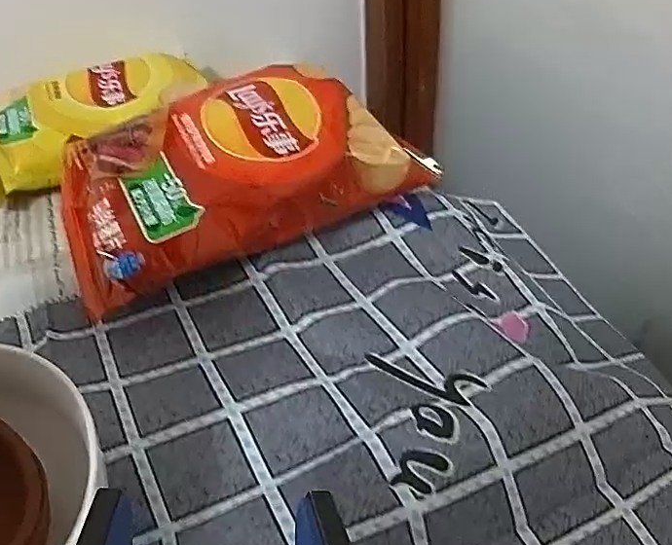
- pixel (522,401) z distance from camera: 237 mm
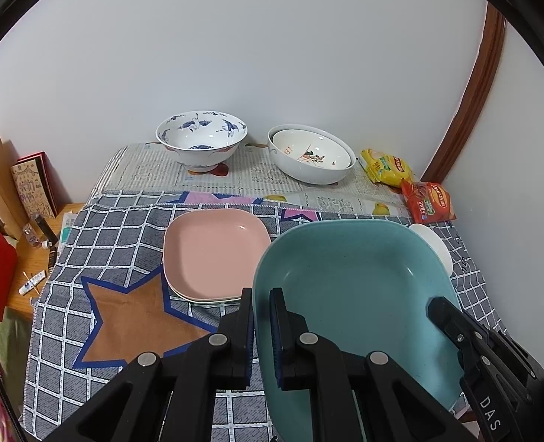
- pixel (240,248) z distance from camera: 321 mm
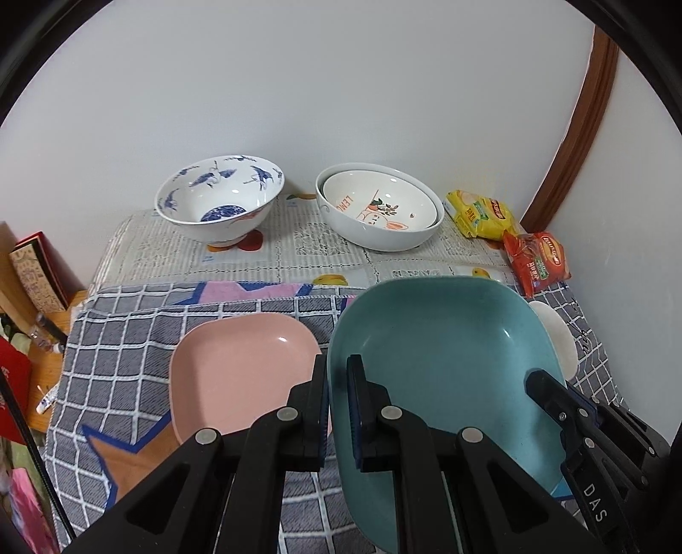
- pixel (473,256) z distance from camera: 416 mm
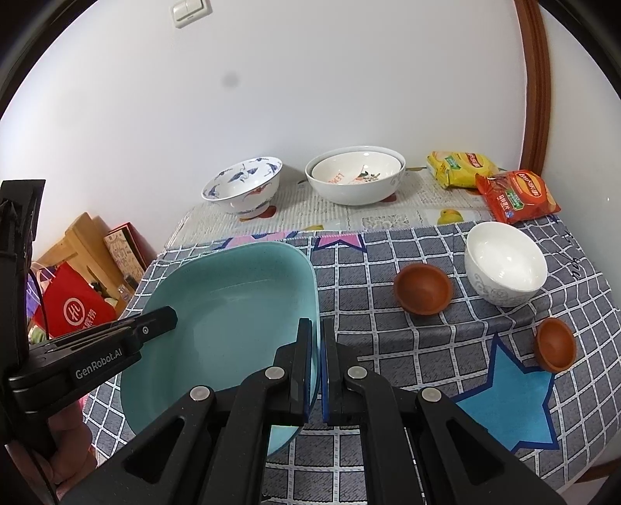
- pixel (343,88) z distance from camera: 409 mm
